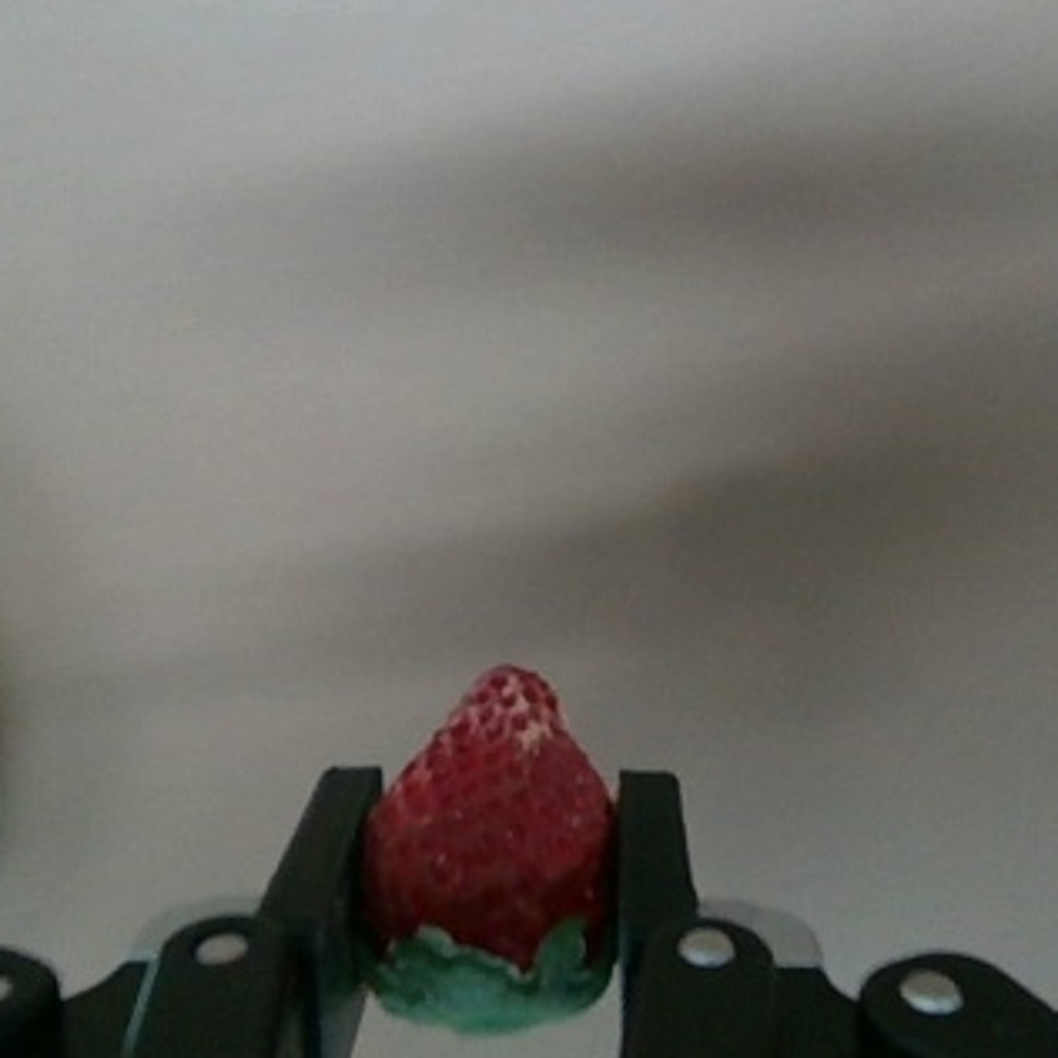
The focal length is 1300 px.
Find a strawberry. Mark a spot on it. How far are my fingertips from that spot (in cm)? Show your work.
Where the fingertips would meet: at (494, 846), depth: about 16.4 cm
Strawberry: at (487, 828), depth: about 13.7 cm
Forward = object depth - fingertip depth = 13.7 - 16.4 = -2.7 cm
Right of the fingertips: about 0.1 cm
Down from the fingertips: about -1.2 cm
Total distance = sqrt(forward^2 + right^2 + down^2) = sqrt((-2.7)^2 + 0.1^2 + (-1.2)^2) = 3.0 cm
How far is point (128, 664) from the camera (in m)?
0.279
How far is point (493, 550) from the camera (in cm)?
26.6
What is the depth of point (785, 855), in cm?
28.4
